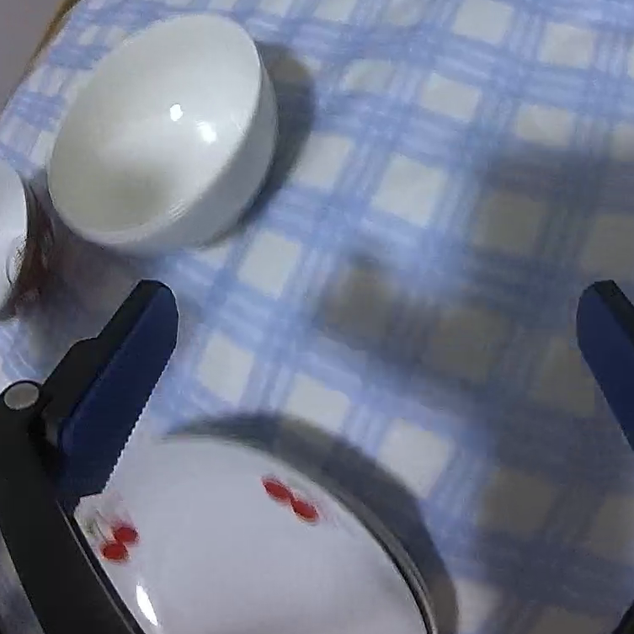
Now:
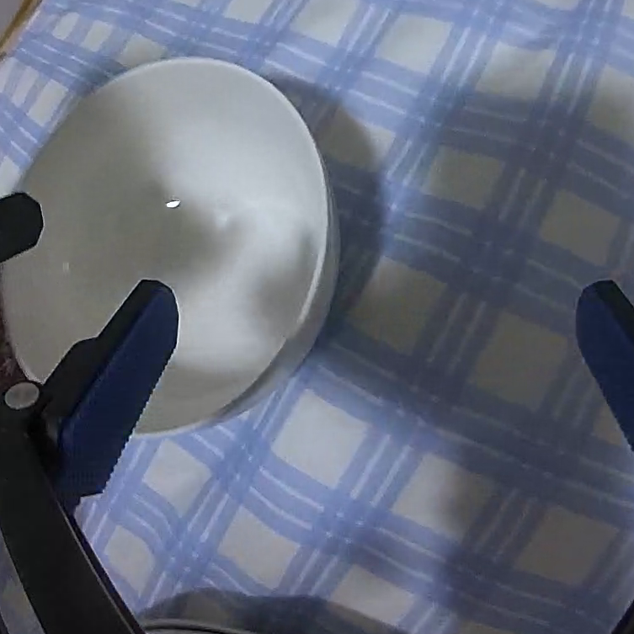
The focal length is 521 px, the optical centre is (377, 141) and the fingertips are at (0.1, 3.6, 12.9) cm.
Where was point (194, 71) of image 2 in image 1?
[192, 27]
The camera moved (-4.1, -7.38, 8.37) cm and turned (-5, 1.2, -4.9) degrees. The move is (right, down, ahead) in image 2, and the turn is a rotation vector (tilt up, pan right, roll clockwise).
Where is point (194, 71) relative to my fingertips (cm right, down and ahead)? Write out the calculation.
Same point in image 1: (192, 27)
Lens distortion: too large to triangulate
Estimated depth ≈ 18.2 cm
Right of the camera ≈ -6.7 cm
Down from the camera ≈ -2.6 cm
From the fingertips = (right, down, depth) - fingertips = (-6.7, -2.6, 18.2) - (0.1, 3.6, 12.9) = (-6.8, -6.2, 5.3) cm
Would the fingertips close on that exact spot? no
